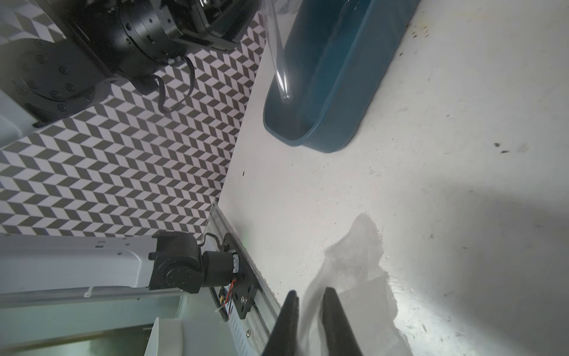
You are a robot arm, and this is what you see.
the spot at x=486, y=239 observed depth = 13.4 centimetres
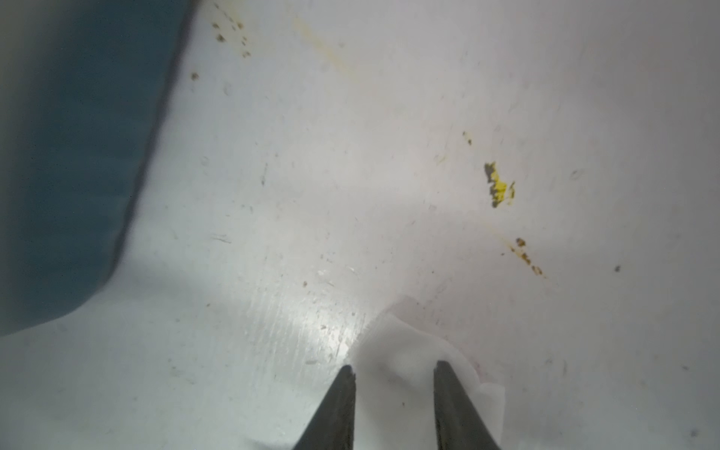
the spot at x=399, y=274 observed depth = 10.0 centimetres
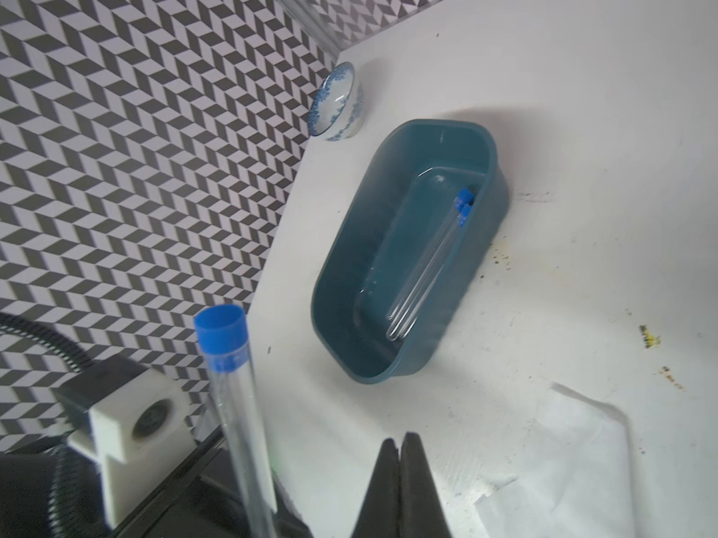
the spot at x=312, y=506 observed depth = 34.4 centimetres
